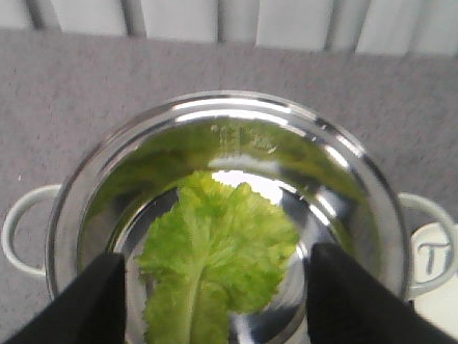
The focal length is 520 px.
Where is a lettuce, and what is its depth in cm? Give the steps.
Position in the image: (216, 253)
Endpoints: (147, 238), (250, 312)
Apparent size = √((250 - 147)² + (312 - 238)²) = 127 px
Actual size ≈ 9.9 cm
Distance = focal length · actual size / apparent size = 520 · 9.9 / 127 = 40.5 cm
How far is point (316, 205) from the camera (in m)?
0.414
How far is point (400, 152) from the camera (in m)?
0.540
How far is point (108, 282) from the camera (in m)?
0.100
